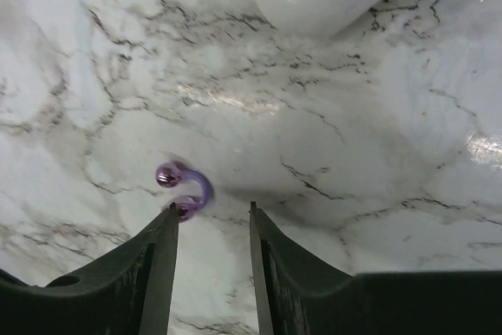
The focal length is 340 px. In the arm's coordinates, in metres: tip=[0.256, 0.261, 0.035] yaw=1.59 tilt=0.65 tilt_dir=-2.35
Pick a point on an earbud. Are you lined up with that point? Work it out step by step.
Earbud: at (171, 174)
Spot straight below the gripper: (233, 196)
Error right in the picture: about -0.031 m
Error up in the picture: about 0.008 m
Picture right, in the arm's axes = (cos(yaw), sin(yaw)) = (cos(1.59), sin(1.59)) = (-0.019, 1.000)
Picture up, in the arm's axes = (-sin(yaw), cos(yaw)) = (-1.000, -0.019)
Move = error right * picture right + error up * picture up = -0.031 * (-0.019, 1.000) + 0.008 * (-1.000, -0.019) = (-0.007, -0.031) m
Target = tip + move = (0.256, 0.261) + (-0.007, -0.031) = (0.249, 0.230) m
Distance to move = sqrt((-0.007)^2 + (-0.031)^2) = 0.032 m
Lined up (within 0.02 m)? 0.032 >= 0.02, so no
